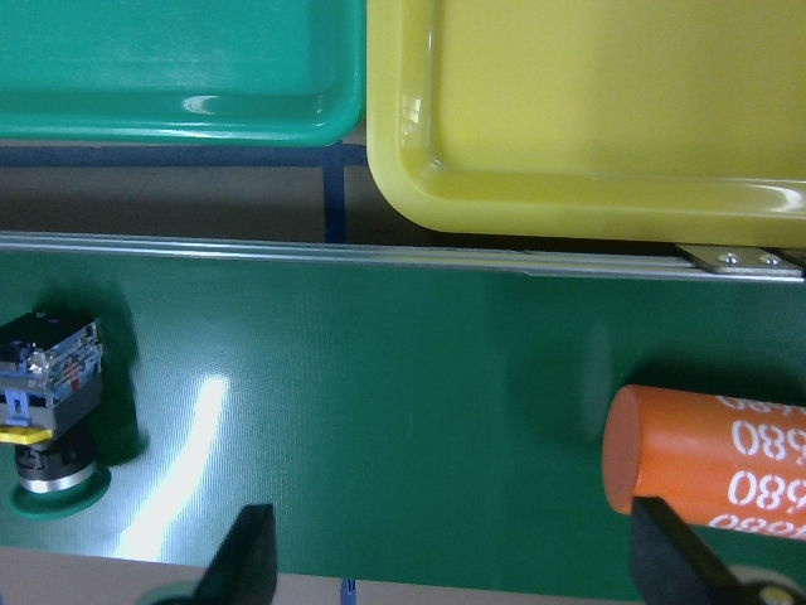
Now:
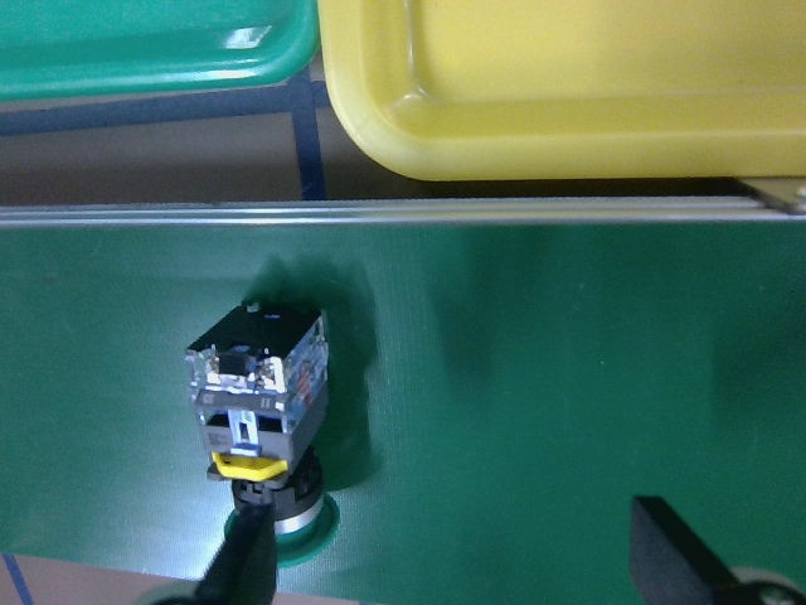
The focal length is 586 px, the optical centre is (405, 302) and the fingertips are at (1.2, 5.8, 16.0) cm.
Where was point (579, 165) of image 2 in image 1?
[559, 227]
